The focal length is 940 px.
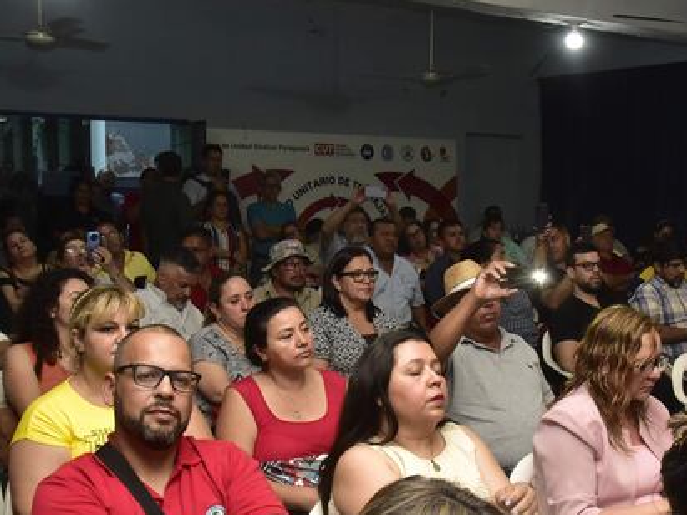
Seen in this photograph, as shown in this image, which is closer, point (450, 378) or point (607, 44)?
point (450, 378)

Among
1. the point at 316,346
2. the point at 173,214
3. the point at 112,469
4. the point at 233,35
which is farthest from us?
the point at 233,35

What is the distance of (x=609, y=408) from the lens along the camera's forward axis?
245cm

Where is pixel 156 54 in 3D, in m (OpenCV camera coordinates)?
(-1.86, -2.02, 9.81)

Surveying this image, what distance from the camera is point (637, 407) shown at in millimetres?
2514

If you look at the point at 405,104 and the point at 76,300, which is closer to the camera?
the point at 76,300

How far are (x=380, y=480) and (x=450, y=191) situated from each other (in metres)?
9.49

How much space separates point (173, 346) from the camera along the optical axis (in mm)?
2225

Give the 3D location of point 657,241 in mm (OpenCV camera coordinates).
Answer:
(2318, -121, 6798)

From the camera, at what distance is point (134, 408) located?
7.02 feet

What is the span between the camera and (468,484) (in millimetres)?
2389

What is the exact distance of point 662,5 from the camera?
8.15 meters

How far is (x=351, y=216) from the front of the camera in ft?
26.8

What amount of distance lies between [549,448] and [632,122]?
912 centimetres

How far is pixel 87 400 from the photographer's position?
273cm

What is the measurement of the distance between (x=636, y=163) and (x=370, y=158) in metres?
3.09

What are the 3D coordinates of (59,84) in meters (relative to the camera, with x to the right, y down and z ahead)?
(-2.68, -1.63, 9.35)

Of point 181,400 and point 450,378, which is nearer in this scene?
point 181,400

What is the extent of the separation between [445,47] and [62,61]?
4.44 m

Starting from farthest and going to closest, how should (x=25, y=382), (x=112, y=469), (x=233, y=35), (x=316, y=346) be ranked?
(x=233, y=35)
(x=316, y=346)
(x=25, y=382)
(x=112, y=469)

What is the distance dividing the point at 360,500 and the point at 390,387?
12.3 inches

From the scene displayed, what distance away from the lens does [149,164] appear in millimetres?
10052

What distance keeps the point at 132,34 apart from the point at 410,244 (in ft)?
11.5
